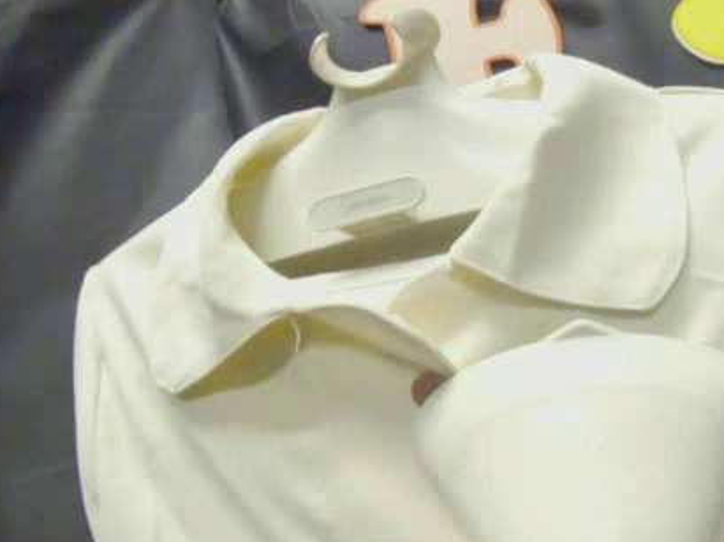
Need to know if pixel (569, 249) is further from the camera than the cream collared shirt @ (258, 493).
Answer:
no
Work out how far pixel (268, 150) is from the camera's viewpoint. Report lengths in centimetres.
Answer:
27.3 centimetres
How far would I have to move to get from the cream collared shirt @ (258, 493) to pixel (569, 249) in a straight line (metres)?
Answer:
0.155 metres
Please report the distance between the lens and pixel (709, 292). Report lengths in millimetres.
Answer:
150 millimetres
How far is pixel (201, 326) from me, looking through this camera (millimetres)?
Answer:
232 millimetres
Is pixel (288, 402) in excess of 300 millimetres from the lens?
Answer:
no
